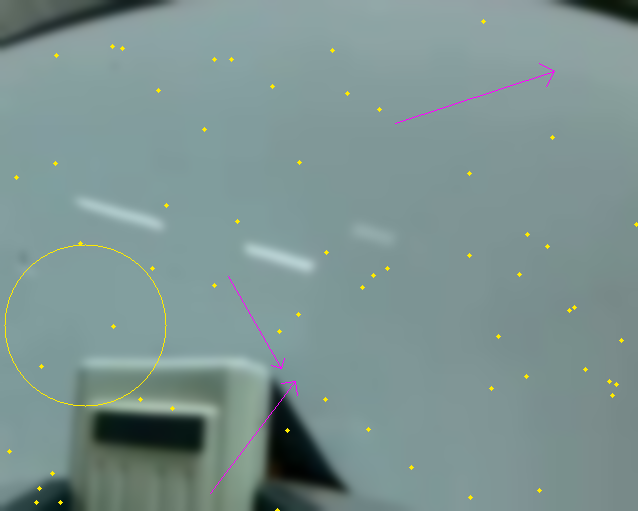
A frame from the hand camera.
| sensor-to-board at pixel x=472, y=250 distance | 169 mm |
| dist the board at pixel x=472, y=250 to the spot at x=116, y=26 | 335 mm |
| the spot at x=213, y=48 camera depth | 247 mm |
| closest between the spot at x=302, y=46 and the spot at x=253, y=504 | the spot at x=253, y=504 |
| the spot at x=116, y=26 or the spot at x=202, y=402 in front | the spot at x=202, y=402 |
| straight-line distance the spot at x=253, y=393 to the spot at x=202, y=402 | 13 mm |
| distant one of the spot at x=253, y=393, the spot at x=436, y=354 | the spot at x=436, y=354 |
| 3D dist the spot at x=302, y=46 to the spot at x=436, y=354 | 195 mm |
